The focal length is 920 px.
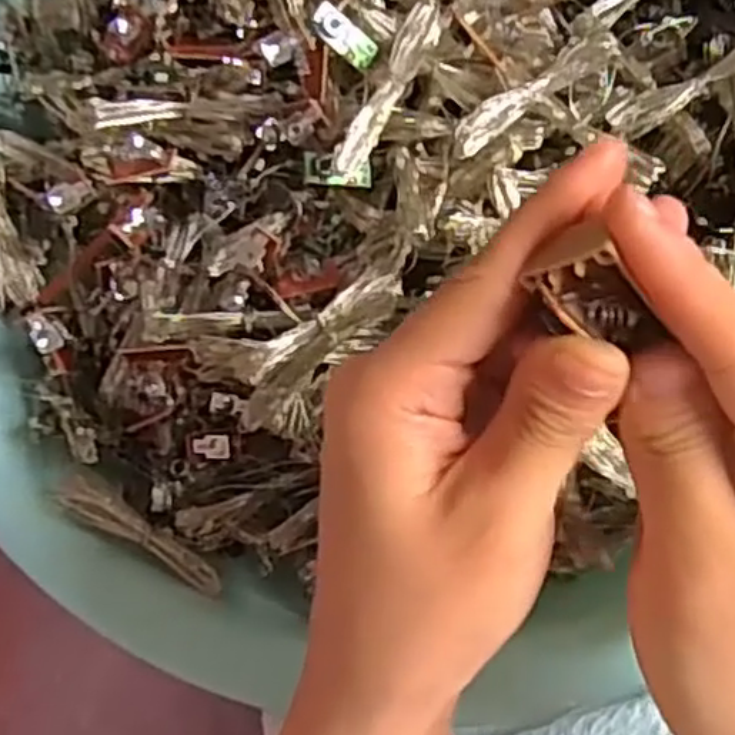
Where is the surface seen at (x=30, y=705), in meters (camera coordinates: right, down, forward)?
(-0.172, 0.181, 0.526)

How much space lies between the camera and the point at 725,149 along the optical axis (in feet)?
1.029

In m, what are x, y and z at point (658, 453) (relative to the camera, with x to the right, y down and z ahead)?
(0.059, 0.017, 0.177)

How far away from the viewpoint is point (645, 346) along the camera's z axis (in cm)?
17.5

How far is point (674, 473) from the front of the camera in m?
0.175

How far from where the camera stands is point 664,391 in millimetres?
175

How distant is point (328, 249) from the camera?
12.95 inches

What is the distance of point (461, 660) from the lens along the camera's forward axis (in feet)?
0.641

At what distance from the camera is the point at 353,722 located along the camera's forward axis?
20.2 centimetres

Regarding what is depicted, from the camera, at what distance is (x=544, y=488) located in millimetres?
184

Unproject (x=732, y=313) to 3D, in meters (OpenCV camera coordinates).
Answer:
(0.068, -0.010, 0.161)

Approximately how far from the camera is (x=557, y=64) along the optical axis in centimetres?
29.2
